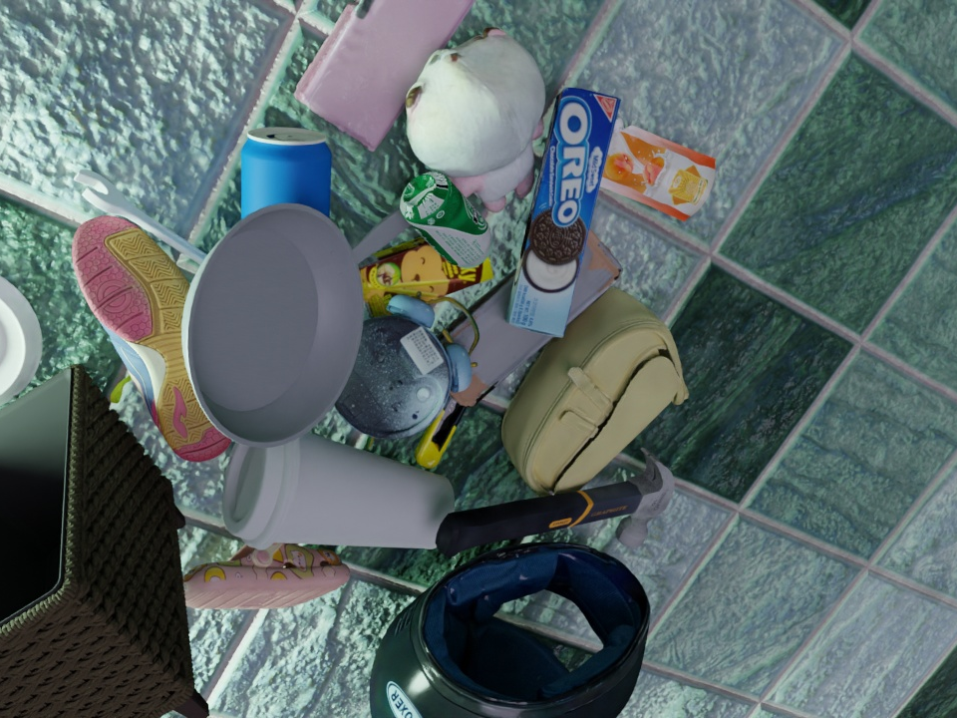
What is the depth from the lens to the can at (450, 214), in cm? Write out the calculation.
Edge pixels: (409, 181), (486, 258)
Real size parallel to the image plane ~ 9.9 cm
Size in pixels = sqrt((486 - 409)**2 + (258 - 181)**2) = 109 px
Focal length ~ 910 px
Distance = focal length * real size / size in pixels = 910 * 9.9 / 109 = 82.7 cm
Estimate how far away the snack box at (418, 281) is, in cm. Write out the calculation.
Edge pixels: (365, 302), (490, 261)
Real size parallel to the image plane ~ 13.0 cm
Size in pixels = sqrt((490 - 365)**2 + (302 - 261)**2) = 132 px
Distance = focal length * real size / size in pixels = 910 * 13.0 / 132 = 89.6 cm
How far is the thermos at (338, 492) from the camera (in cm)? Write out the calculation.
Edge pixels: (223, 492), (454, 492)
Real size parallel to the image plane ~ 23.7 cm
Size in pixels = 454 - 223 = 231 px
Distance = focal length * real size / size in pixels = 910 * 23.7 / 231 = 93.4 cm
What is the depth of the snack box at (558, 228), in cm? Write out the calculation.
Edge pixels: (591, 91), (536, 332)
Real size parallel to the image plane ~ 23.3 cm
Size in pixels = sqrt((591 - 536)**2 + (332 - 91)**2) = 247 px
Distance = focal length * real size / size in pixels = 910 * 23.3 / 247 = 85.8 cm
